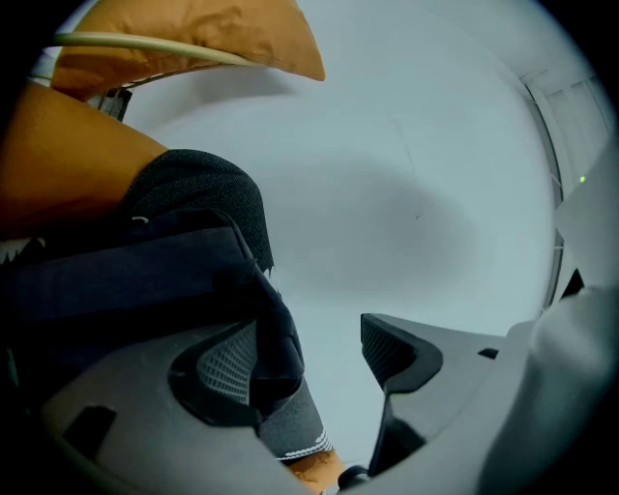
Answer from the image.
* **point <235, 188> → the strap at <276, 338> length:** 192 millimeters
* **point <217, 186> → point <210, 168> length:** 27 millimeters
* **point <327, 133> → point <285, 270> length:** 246 millimeters
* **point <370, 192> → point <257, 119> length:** 242 millimeters
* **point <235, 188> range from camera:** 184 millimeters
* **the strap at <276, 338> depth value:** 88 millimeters
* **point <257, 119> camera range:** 206 millimeters
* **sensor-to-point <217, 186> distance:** 166 millimeters
